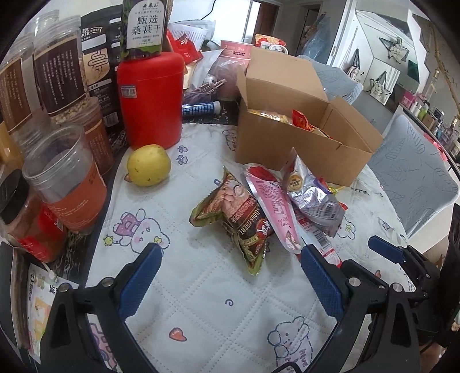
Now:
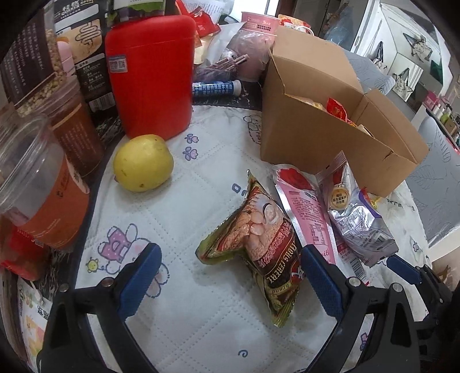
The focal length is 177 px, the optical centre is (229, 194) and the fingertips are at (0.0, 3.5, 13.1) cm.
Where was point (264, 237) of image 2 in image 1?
[234, 203]
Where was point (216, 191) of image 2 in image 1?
[203, 184]
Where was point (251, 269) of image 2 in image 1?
[229, 232]
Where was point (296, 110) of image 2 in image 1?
[258, 122]
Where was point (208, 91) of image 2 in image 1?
[193, 111]
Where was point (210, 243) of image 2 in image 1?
[198, 211]
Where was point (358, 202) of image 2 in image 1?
[312, 185]
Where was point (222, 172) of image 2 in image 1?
[206, 171]
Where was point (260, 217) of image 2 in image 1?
[231, 192]
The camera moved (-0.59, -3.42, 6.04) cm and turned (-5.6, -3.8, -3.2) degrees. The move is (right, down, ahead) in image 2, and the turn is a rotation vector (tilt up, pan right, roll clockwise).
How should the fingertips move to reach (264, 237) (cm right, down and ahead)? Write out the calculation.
Same point in image 1: (234, 203)
Lens distortion: small
With the camera's turn undone = (234, 203) rotated by (5.6, 3.8, 3.2) degrees = (246, 186)
Parallax in y = 186 - 237 = -51 px
Pixels from centre = 186 - 194 = -8 px
Depth = (focal length × move down - pixels from centre × move ahead) / parallax = (177 × (-3.42) - (-8) × 6.04) / (-51) = (-605.34 - (-48.32)) / (-51) = -557.02 / (-51) = 10.9 cm
Right of the camera ≈ 2.3 cm
Down from the camera ≈ 2.8 cm
From the fingertips = (right, down, depth) - fingertips = (2.3, 2.8, 10.9) - (0.0, 3.5, 13.1) = (2.3, -0.7, -2.2) cm
Is that point where the fingertips would close? maybe
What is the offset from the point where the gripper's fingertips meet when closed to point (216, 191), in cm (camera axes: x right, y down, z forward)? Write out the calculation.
Same point in image 1: (203, 184)
Lens distortion: small
With the camera's turn undone = (203, 184) rotated by (5.6, 3.8, 3.2) degrees = (216, 166)
Parallax in y = 166 - 191 = -25 px
Pixels from centre = 166 - 194 = -28 px
Depth = (focal length × move down - pixels from centre × move ahead) / parallax = (177 × (-3.42) - (-28) × 6.04) / (-25) = (-605.34 - (-169.12)) / (-25) = -436.22 / (-25) = 17.4 cm
Right of the camera = (x - centre x) × depth / focal length = (216 - 229) × 17.4 / 177 = -1.3 cm
Down from the camera = (y - centre y) × depth / focal length = (191 - 194) × 17.4 / 177 = -0.3 cm
From the fingertips = (right, down, depth) - fingertips = (-1.3, -0.3, 17.4) - (0.0, 3.5, 13.1) = (-1.3, -3.8, 4.3) cm
Is that point where the fingertips would close? no
